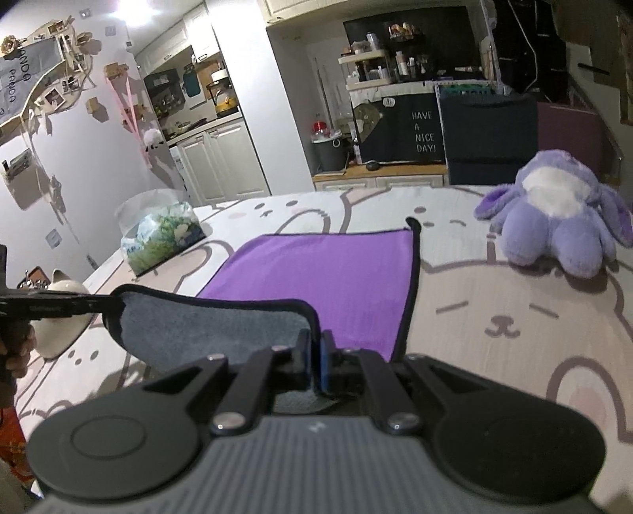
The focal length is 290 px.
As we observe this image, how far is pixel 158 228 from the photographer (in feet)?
1.705

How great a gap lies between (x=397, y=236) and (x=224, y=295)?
24.9 centimetres

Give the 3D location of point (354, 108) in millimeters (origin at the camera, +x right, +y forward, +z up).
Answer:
(266, 1854, 1133)

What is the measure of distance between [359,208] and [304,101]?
77.40 inches

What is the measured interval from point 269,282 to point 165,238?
0.948 feet

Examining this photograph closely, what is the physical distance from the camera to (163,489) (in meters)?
0.034

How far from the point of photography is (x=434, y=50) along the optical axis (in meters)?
1.570

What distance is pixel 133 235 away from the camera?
514 mm

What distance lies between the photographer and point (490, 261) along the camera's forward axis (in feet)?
1.014

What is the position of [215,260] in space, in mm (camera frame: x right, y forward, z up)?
(-176, 490, 15)

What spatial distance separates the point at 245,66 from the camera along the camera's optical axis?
5.833ft

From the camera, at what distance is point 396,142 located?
6.185 feet

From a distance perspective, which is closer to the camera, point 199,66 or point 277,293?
point 277,293

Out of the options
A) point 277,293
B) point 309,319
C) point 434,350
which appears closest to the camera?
point 309,319

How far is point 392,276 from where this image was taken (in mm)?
332

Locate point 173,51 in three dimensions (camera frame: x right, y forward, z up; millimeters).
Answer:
(-1312, 1900, 1996)

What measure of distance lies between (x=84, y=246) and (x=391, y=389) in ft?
3.889

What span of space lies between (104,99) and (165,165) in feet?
1.460

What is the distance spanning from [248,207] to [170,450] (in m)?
0.641

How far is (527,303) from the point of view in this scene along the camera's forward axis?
0.244 metres

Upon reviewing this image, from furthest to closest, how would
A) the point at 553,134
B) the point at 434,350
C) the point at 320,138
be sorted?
the point at 320,138 → the point at 553,134 → the point at 434,350

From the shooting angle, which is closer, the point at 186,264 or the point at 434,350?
the point at 434,350

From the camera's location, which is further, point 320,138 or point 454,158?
point 320,138
